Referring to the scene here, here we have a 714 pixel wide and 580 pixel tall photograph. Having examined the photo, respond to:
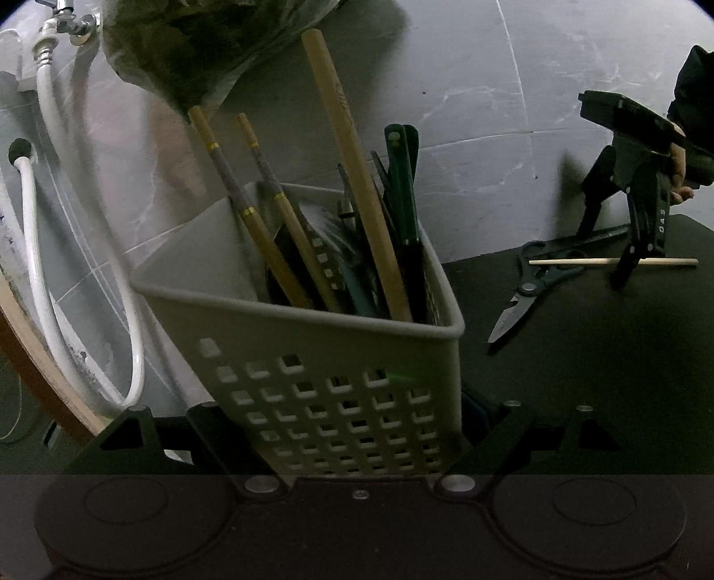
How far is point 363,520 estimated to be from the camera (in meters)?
0.048

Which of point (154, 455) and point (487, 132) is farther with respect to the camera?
point (487, 132)

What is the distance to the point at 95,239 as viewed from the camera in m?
0.354

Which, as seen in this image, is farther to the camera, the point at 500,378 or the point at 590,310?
the point at 590,310

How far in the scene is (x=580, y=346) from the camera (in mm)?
216

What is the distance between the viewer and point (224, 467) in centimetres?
6.7

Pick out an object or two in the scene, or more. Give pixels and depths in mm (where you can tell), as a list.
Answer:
- black tabletop (580, 379): 192 mm
- crumpled plastic bag (187, 40)
- grey marbled floor (469, 89): 281 mm
- perforated grey basket (321, 357): 77 mm
- long plain wooden stick (357, 178)
- single pale chopstick (575, 261): 298 mm

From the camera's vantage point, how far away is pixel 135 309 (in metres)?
0.369

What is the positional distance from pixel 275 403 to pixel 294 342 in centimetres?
2.2

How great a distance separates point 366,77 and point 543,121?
0.204 m

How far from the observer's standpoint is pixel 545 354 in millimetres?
222

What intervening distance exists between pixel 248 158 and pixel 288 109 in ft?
0.226

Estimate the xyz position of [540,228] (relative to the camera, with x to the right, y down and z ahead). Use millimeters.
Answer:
(226, -95, 361)

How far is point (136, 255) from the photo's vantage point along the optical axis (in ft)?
1.219

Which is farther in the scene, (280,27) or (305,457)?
(280,27)

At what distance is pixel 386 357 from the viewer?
0.077 m

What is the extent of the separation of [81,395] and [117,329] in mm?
221

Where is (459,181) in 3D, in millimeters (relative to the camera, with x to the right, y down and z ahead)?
(111, -135, 335)
